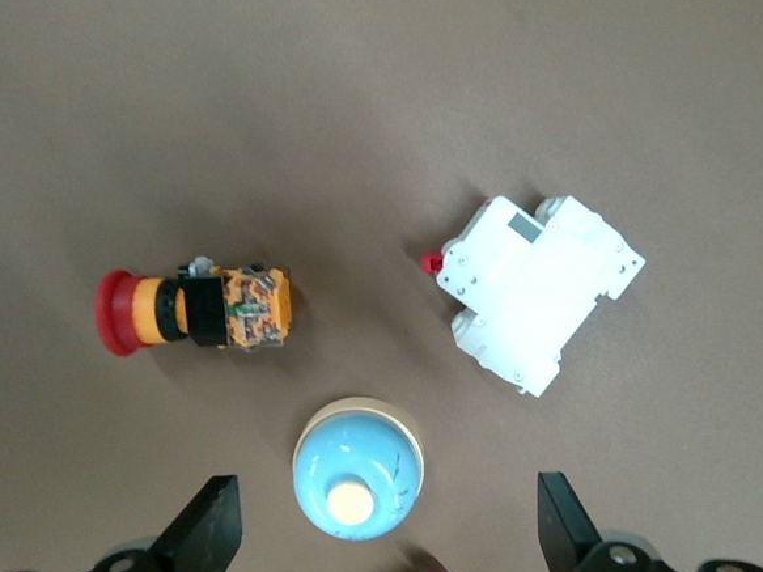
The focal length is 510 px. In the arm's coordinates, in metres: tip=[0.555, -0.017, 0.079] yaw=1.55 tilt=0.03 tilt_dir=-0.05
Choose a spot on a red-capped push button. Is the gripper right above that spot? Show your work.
Red-capped push button: pixel (196, 309)
Going straight down, the gripper lands at: (398, 392)
Gap right in the picture: about -0.083 m
Gap up in the picture: about 0.048 m
Picture right, in the arm's axes = (cos(yaw), sin(yaw)) = (cos(1.55), sin(1.55)) = (0.021, 1.000)
Picture up, in the arm's axes = (-sin(yaw), cos(yaw)) = (-1.000, 0.021)
Move = gap right * picture right + gap up * picture up = -0.083 * (0.021, 1.000) + 0.048 * (-1.000, 0.021) = (-0.050, -0.082) m
Goal = tip + move = (0.555, -0.017) + (-0.050, -0.082) = (0.505, -0.099) m
Distance to move = sqrt((-0.050)^2 + (-0.082)^2) = 0.096 m
Lined up (within 0.02 m)? 0.096 >= 0.02, so no
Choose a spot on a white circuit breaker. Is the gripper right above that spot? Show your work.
White circuit breaker: pixel (539, 289)
Going straight down, the gripper lands at: (398, 392)
Gap right in the picture: about 0.061 m
Gap up in the picture: about 0.055 m
Picture right, in the arm's axes = (cos(yaw), sin(yaw)) = (cos(1.55), sin(1.55)) = (0.021, 1.000)
Picture up, in the arm's axes = (-sin(yaw), cos(yaw)) = (-1.000, 0.021)
Move = gap right * picture right + gap up * picture up = 0.061 * (0.021, 1.000) + 0.055 * (-1.000, 0.021) = (-0.054, 0.062) m
Goal = tip + move = (0.555, -0.017) + (-0.054, 0.062) = (0.501, 0.045) m
Distance to move = sqrt((-0.054)^2 + 0.062^2) = 0.082 m
Lined up (within 0.02 m)? 0.082 >= 0.02, so no
